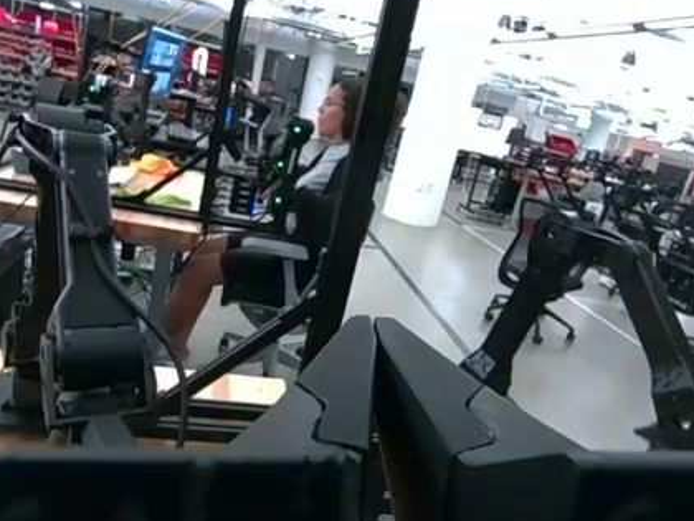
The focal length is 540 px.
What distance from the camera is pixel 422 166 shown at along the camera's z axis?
5328 millimetres

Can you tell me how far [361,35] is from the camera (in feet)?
16.038

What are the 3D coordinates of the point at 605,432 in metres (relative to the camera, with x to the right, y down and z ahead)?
(1.387, 0.923, 2.913)

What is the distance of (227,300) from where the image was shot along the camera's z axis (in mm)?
2027

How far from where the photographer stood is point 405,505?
3.17 inches

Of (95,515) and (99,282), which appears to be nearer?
(95,515)

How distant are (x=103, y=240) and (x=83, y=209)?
0.036 m

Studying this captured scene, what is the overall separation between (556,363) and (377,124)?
338.8cm

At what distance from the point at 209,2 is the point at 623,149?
4143mm

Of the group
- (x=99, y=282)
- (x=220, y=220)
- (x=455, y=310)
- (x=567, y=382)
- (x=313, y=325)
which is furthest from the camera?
(x=455, y=310)

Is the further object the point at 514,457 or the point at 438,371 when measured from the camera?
the point at 438,371

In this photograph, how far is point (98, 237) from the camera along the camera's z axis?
49.2 cm

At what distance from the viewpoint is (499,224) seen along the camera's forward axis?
5.921 m

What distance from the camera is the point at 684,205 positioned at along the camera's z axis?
4.900 meters

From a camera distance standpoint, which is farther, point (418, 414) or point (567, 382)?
point (567, 382)

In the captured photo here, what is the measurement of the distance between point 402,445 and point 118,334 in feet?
1.388

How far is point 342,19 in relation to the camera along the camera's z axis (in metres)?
4.834

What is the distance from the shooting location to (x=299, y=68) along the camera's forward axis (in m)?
5.017

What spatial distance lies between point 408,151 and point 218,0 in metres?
2.209

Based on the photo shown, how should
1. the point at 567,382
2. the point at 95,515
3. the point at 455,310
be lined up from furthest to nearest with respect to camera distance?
the point at 455,310 → the point at 567,382 → the point at 95,515

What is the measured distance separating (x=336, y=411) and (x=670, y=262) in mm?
5707

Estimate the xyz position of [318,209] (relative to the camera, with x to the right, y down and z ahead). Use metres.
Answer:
(-0.105, -0.183, 1.910)

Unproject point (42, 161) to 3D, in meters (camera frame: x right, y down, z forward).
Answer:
(-0.301, -0.098, 0.514)
